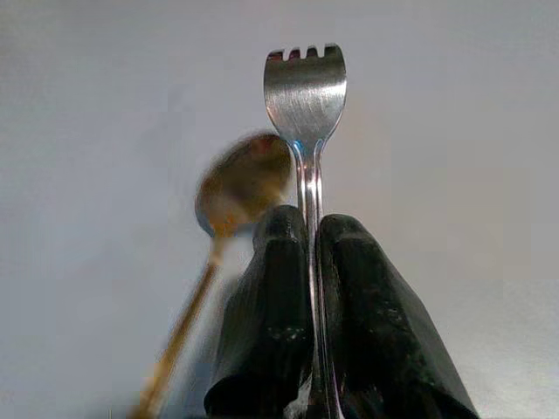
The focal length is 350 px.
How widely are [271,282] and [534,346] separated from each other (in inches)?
3.74

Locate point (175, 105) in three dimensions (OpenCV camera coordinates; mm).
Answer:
(-61, -60, 211)

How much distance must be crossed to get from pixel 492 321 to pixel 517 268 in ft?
0.076

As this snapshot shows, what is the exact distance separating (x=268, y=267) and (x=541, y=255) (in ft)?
0.362

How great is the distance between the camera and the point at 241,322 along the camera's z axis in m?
0.063

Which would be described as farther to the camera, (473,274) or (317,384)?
(473,274)

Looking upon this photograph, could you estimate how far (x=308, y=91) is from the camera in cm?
11.7

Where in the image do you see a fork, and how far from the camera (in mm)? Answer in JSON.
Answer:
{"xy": [306, 87], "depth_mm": 117}

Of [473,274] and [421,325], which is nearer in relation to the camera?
[421,325]

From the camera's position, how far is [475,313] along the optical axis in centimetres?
11.7

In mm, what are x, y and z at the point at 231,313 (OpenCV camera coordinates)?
(-9, 20, 67)

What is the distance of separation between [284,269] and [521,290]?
9.7 centimetres

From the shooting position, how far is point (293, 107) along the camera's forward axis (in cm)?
11.6

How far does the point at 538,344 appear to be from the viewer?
0.109 meters

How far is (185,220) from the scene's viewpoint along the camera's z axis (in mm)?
156

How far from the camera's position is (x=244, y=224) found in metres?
0.149

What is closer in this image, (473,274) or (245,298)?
(245,298)

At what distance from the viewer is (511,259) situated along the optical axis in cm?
12.6
